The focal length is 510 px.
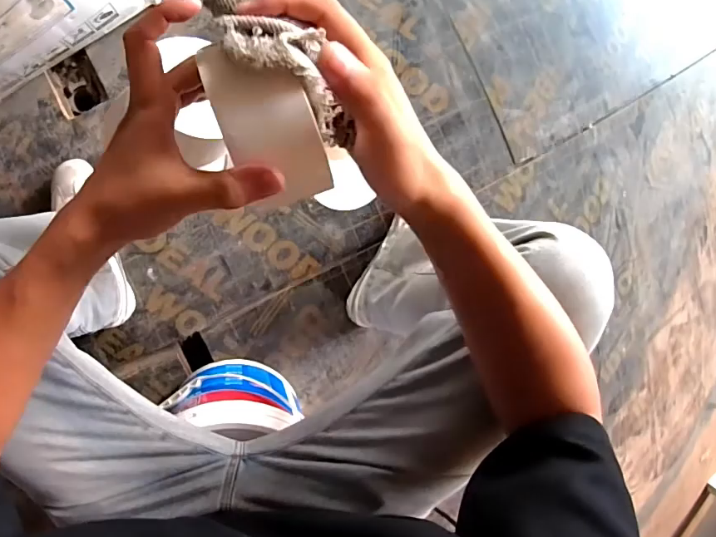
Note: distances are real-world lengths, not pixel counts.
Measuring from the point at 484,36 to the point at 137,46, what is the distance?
0.734 meters

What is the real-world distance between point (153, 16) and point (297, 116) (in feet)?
0.366

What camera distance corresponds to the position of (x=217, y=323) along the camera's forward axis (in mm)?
812

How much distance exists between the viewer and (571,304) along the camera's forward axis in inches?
15.46

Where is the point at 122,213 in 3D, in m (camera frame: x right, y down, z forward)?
(-0.127, -0.029, 0.255)

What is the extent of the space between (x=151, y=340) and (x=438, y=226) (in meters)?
0.638

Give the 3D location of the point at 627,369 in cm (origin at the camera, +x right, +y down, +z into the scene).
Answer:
(62.2, 22.5, 102.2)

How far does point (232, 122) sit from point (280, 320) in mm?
608

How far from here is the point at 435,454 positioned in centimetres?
44.4

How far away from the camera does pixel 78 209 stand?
10.37 inches

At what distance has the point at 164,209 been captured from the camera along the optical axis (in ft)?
0.832

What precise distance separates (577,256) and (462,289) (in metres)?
0.139

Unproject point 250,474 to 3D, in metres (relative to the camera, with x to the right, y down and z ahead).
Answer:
(-0.096, 0.205, 0.468)

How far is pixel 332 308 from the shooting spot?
856 millimetres

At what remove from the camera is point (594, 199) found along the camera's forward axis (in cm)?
94.4

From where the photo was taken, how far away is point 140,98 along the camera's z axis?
26.4 cm

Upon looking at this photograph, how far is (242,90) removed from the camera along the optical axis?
248mm
